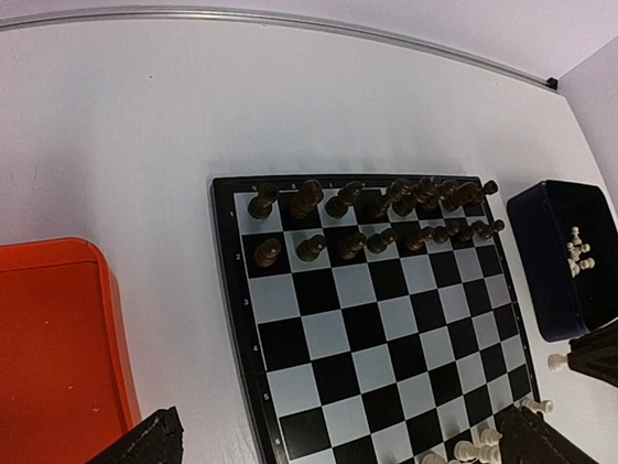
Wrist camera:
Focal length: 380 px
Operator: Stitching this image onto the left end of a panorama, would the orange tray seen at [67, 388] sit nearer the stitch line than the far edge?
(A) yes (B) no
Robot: B
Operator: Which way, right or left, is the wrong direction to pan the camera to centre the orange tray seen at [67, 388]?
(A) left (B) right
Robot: B
